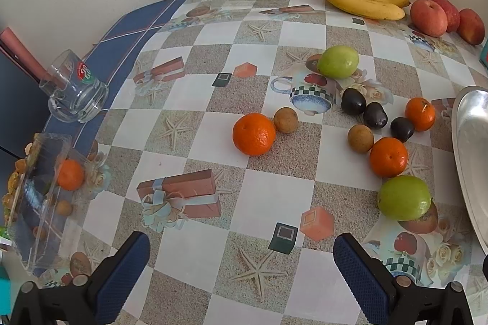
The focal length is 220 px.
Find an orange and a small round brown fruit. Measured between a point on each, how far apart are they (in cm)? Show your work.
Orange: pixel (254, 131), depth ~ 19.3 cm
Small round brown fruit: pixel (285, 118), depth ~ 20.5 cm
Gap in the image plane ~ 3.4 cm
Depth gap = 20.5 - 19.3 = 1.2 cm
Straight-line distance = sqrt(gap in the image plane**2 + depth gap**2) = sqrt(3.4**2 + 1.2**2) = 3.6 cm
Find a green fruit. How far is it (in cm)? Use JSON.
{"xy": [404, 199], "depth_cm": 14.0}
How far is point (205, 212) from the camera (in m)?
0.209
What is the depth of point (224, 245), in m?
0.193
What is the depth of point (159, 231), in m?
0.213
